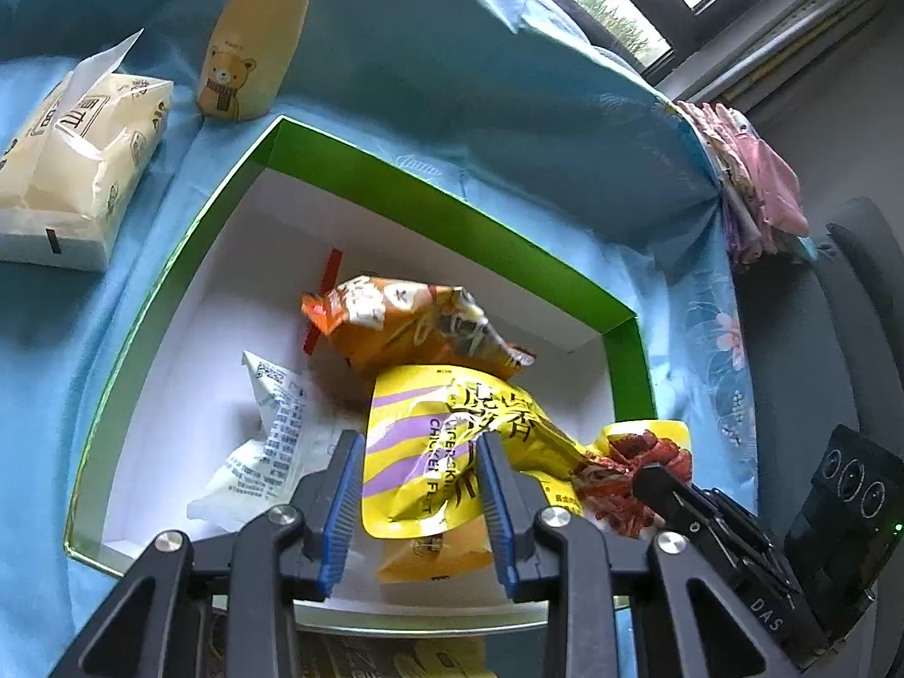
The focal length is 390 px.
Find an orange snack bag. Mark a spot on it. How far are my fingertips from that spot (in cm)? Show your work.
Where the fingertips would meet: at (427, 446), depth ≈ 13.1 cm
Orange snack bag: at (381, 323), depth ≈ 14.2 cm
Ahead = object depth - fingertip depth = 14.2 - 13.1 = 1.1 cm
Right of the fingertips ≈ -1.7 cm
Down from the fingertips ≈ -4.3 cm
Distance = √(ahead² + right² + down²) = √(1.1² + (-1.7)² + (-4.3)²) = 4.8 cm
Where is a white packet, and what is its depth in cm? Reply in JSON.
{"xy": [300, 427], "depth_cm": 13.6}
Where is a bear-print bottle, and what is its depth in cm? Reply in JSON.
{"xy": [254, 40], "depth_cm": 18.4}
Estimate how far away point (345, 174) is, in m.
0.189
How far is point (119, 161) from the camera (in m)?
0.130
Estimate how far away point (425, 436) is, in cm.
12.9
